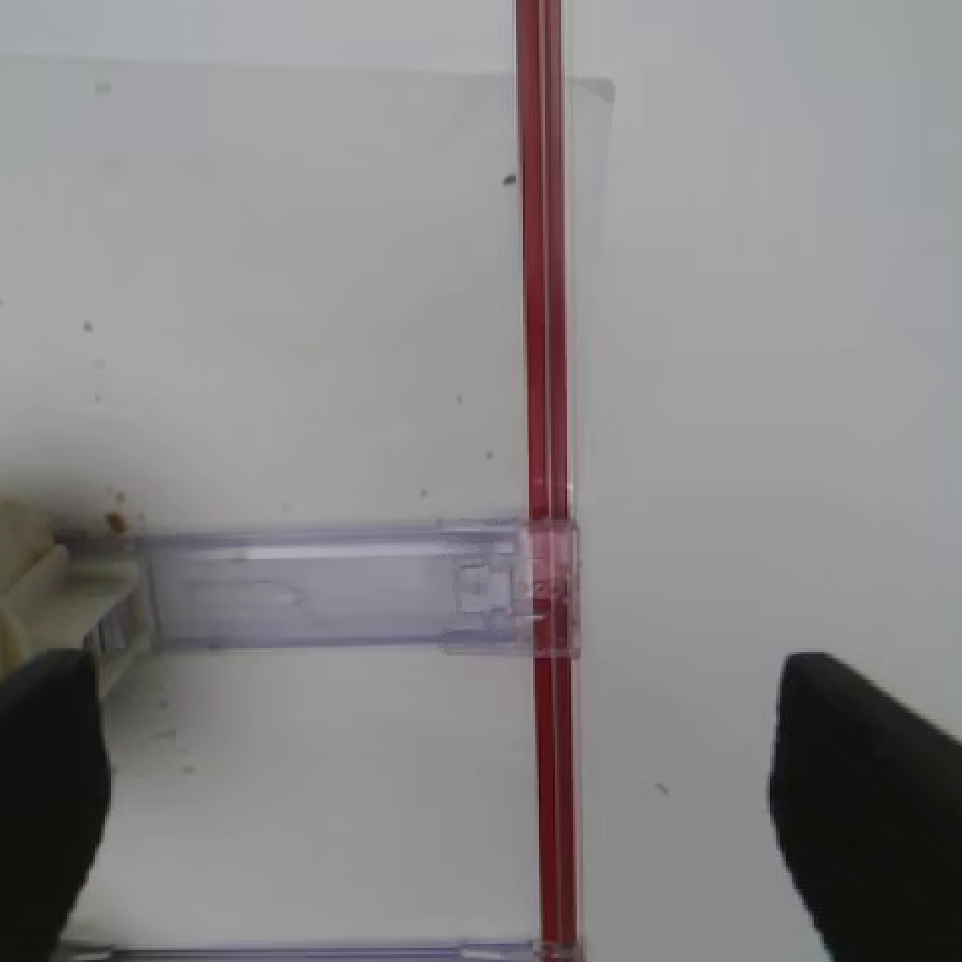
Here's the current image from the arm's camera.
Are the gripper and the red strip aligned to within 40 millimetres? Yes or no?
no

